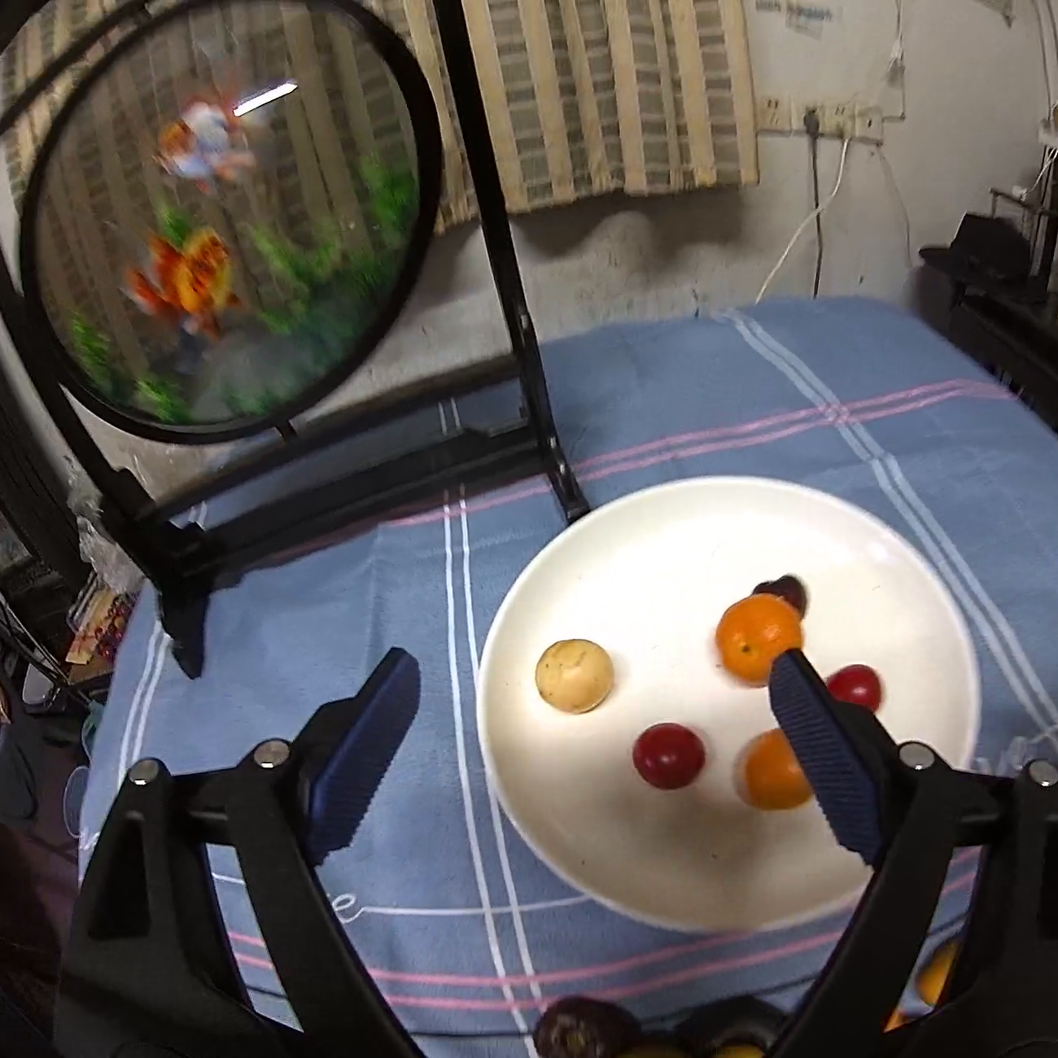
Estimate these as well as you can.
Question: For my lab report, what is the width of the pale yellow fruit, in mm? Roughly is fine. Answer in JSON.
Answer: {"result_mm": 39}

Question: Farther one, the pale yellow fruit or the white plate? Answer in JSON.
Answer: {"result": "pale yellow fruit"}

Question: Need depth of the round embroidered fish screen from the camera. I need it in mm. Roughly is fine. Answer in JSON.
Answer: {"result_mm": 181}

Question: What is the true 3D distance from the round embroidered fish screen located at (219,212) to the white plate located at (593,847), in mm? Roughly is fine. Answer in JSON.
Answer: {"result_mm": 379}

